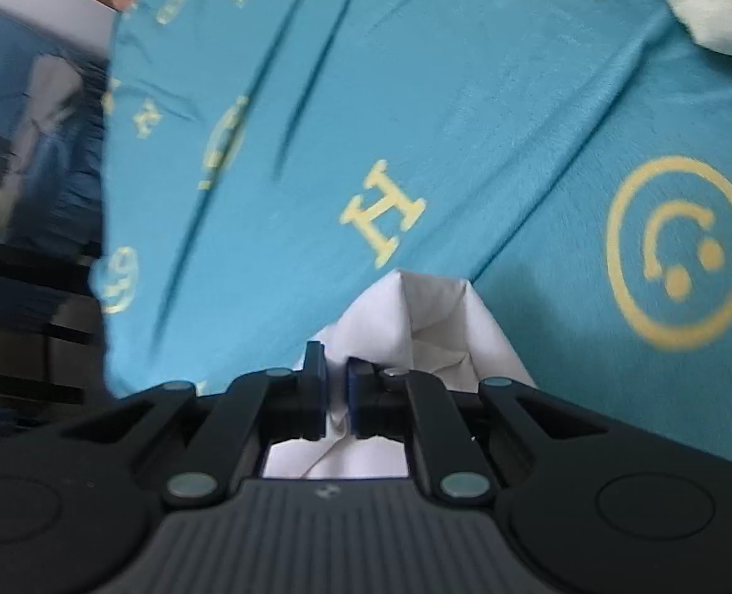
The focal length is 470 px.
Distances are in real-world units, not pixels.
The Euclidean distance from pixel 171,51 to pixel 263,361 measures 0.429 meters.
Of the two, pixel 451,456 and pixel 659,302, the one nearest the camera is pixel 451,456.
In camera coordinates, pixel 84,214 has a depth of 0.981 meters.
As far as I can tell, pixel 247,228 is 0.316 meters from the camera.
Pixel 659,302 lies at a distance from pixel 84,214 of about 1.166 meters.
From where the picture was taken, pixel 481,60 is about 0.228 meters away.
The photo places pixel 263,361 at a depth of 0.282 meters.
